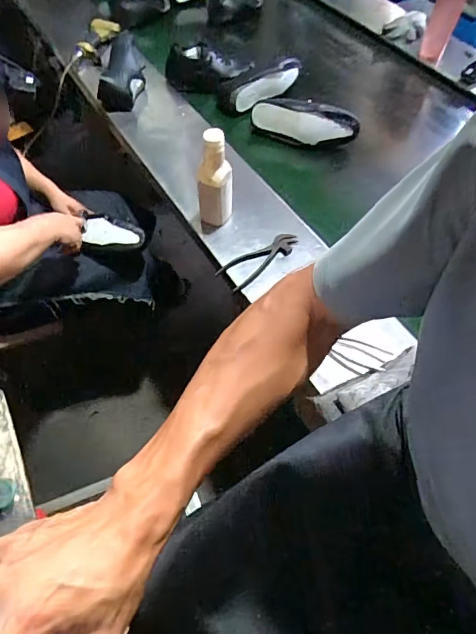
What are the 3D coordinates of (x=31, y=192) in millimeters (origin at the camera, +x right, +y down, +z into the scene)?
(-496, -299, 1056)

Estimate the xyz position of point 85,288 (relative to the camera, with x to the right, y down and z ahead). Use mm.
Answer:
(-392, -73, 1134)

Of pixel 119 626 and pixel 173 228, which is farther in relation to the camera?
pixel 173 228

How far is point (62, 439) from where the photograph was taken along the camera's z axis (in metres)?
1.34

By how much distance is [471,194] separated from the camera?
28.2 centimetres

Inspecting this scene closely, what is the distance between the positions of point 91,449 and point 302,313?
47.12 inches

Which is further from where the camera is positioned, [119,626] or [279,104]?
[279,104]

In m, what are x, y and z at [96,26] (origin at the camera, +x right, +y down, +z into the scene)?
(-0.455, -0.935, 1.435)

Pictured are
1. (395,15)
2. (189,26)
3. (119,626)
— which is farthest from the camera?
(395,15)

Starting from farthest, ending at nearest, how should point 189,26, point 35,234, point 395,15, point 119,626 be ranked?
point 395,15, point 189,26, point 35,234, point 119,626

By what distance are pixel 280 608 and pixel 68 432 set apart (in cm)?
101.2

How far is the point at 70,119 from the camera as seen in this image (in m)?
1.90

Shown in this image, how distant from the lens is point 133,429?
144.5 cm

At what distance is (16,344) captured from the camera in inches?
45.07

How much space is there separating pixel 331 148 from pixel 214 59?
445 mm

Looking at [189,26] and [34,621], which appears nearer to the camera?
[34,621]

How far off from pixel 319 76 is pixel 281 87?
0.477 ft

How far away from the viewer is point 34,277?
1.07 m

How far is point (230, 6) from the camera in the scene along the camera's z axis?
1793mm

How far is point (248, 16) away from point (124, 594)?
2.10 meters

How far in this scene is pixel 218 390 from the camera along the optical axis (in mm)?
356

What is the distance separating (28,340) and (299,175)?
0.88 metres

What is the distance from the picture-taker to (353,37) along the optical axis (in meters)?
1.48
